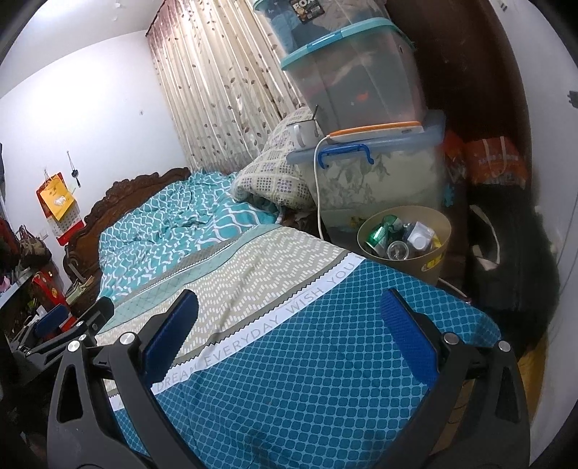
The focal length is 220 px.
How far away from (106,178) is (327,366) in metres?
2.503

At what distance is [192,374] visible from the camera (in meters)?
0.266

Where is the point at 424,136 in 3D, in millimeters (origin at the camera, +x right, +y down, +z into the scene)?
(302, -212, 397)

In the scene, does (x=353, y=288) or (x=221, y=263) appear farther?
(x=221, y=263)

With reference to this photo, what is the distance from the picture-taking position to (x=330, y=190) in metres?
0.643

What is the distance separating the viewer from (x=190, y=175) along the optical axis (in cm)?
233.8

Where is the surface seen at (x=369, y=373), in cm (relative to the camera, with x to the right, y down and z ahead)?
(9.0, 15.9, 20.2)

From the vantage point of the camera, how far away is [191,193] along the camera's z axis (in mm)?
1922

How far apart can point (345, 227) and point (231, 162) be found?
59.75 inches

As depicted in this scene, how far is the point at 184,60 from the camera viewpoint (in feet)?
4.890

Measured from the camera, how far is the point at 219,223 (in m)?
0.872

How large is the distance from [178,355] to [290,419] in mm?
240

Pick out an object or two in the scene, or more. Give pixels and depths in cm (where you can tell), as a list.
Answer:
- tan waste bin (438, 254): 35.3 cm
- dark bag (505, 253)

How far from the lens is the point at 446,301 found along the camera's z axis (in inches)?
9.13

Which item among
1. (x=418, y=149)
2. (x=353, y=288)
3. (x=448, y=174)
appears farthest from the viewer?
(x=448, y=174)

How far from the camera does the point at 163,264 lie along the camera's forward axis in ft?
2.678

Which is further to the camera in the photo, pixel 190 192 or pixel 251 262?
pixel 190 192

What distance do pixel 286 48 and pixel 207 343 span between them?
85.7cm
